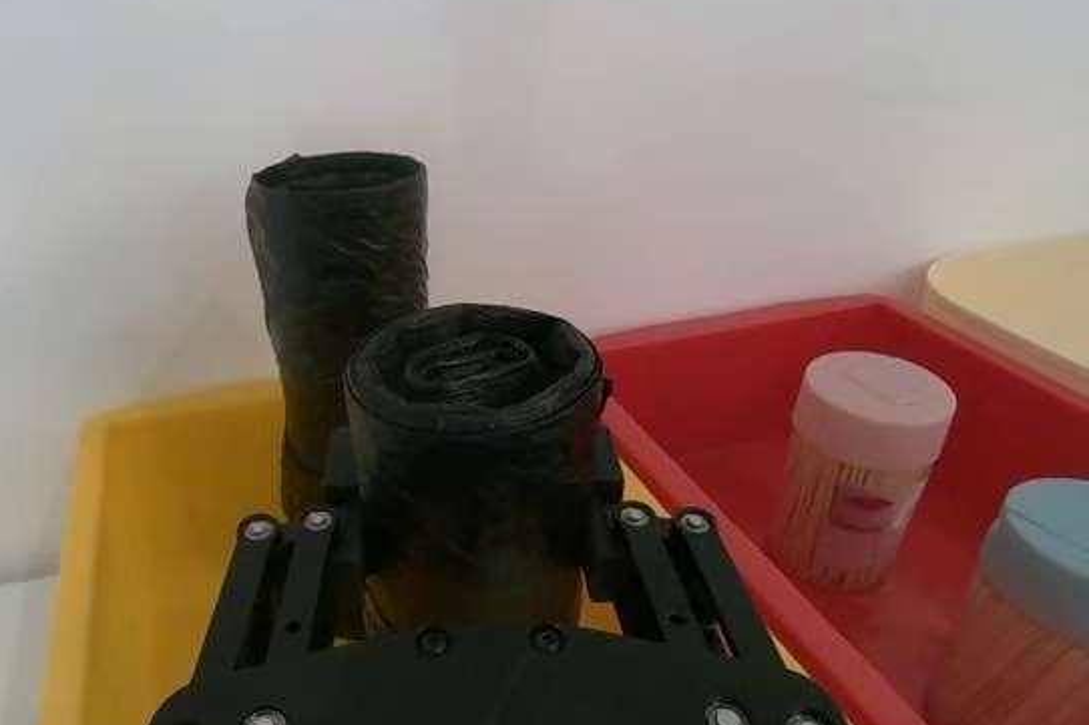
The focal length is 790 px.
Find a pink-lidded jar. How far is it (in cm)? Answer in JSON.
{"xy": [873, 410], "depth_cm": 27.9}
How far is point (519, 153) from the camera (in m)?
0.297
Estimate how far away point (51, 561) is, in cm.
34.6
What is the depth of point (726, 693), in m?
0.112
